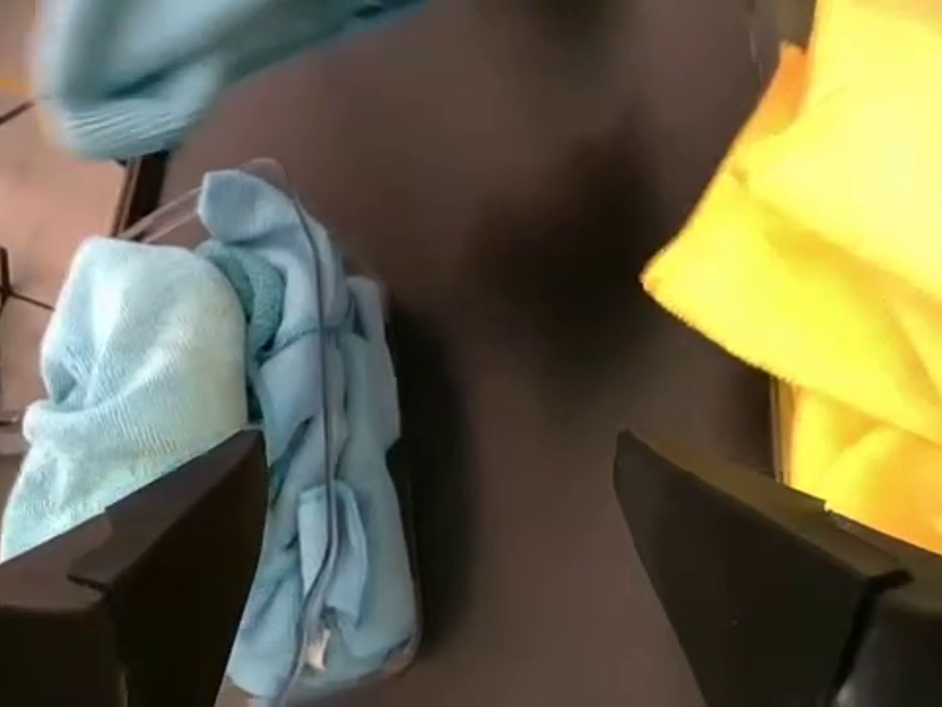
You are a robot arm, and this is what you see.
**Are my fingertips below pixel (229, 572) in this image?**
No.

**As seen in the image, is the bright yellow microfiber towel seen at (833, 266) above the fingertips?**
Yes.

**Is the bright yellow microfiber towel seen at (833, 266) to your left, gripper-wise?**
no

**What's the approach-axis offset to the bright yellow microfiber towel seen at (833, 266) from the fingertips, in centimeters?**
Something like 5.9 centimeters.

